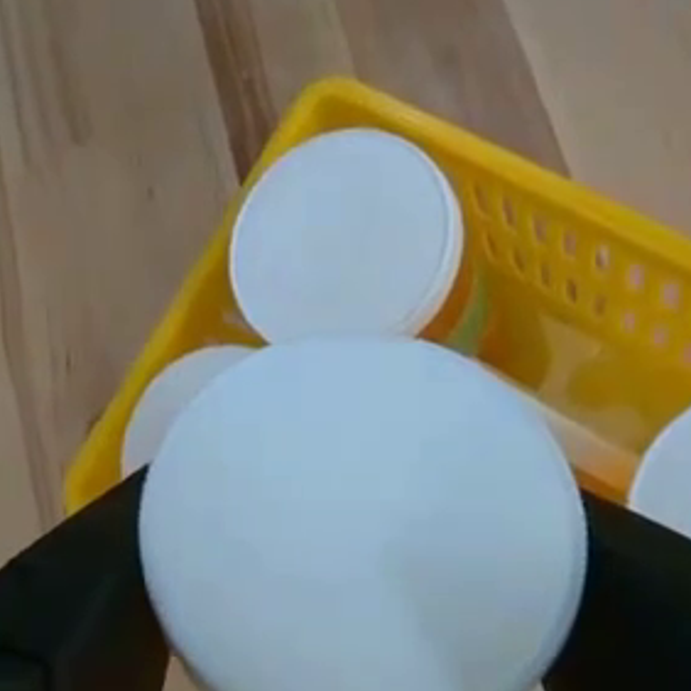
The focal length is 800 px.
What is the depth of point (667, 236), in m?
0.133
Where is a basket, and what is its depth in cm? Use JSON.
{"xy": [581, 265], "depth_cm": 15.3}
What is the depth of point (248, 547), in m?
0.080
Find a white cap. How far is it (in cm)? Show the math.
Position in the image: (361, 535)
Opposite edges: (140, 546), (584, 546)
Apparent size = 584 - 140 = 444 px
Physical size ≈ 4.4 cm
Depth = focal length · physical size / apparent size = 800 · 4.4 / 444 = 7.9 cm
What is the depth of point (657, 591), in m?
0.069
